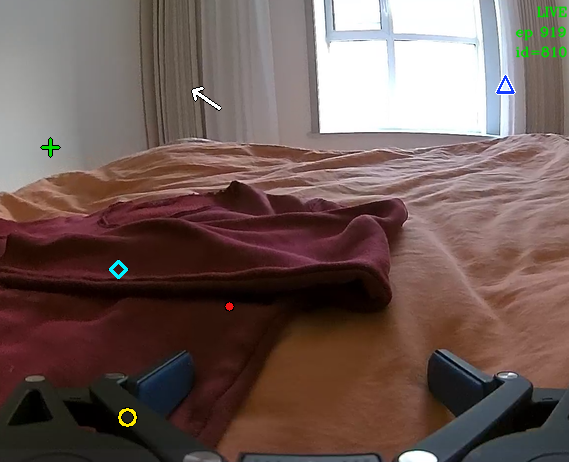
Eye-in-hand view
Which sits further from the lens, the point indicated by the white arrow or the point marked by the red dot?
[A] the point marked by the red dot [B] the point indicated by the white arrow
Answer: [B] the point indicated by the white arrow
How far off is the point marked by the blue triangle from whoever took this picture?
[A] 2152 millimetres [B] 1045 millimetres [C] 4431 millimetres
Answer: [A] 2152 millimetres
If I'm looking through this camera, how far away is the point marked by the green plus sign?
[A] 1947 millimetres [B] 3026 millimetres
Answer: [A] 1947 millimetres
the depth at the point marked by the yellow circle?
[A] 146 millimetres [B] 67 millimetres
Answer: [B] 67 millimetres
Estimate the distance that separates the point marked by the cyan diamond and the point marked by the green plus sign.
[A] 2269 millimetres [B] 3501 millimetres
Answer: [A] 2269 millimetres
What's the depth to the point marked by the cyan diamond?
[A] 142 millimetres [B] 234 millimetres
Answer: [B] 234 millimetres
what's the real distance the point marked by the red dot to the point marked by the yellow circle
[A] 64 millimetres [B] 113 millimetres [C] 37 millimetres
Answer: [B] 113 millimetres
